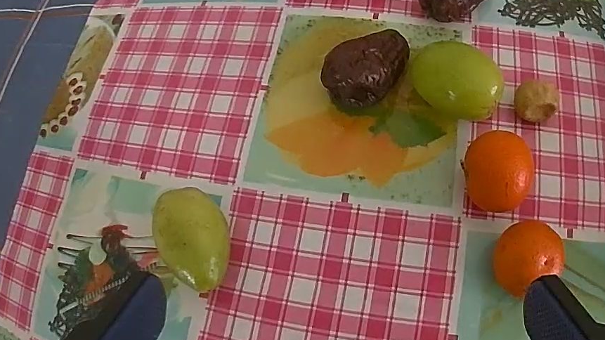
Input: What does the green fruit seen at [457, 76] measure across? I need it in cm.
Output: About 4.9 centimetres.
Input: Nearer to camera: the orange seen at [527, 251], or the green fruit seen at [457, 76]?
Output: I'd say the orange.
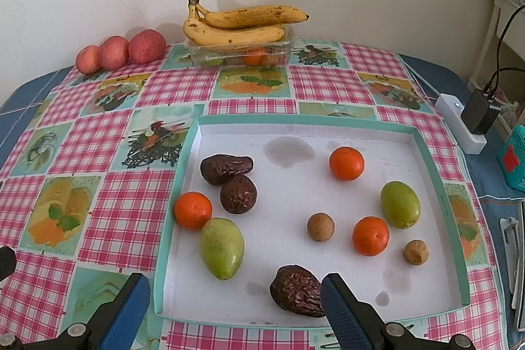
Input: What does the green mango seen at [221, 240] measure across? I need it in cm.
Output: About 3.6 centimetres.
